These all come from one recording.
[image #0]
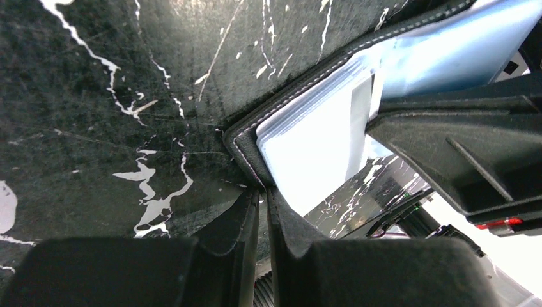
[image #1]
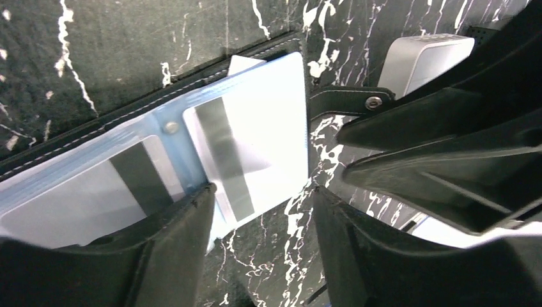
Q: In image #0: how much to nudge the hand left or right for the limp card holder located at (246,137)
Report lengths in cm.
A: left 0.5 cm
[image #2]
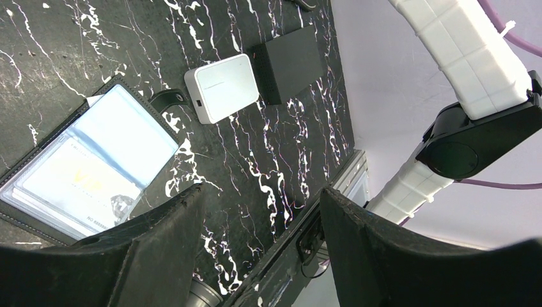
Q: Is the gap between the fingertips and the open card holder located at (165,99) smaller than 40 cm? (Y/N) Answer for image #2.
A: Y
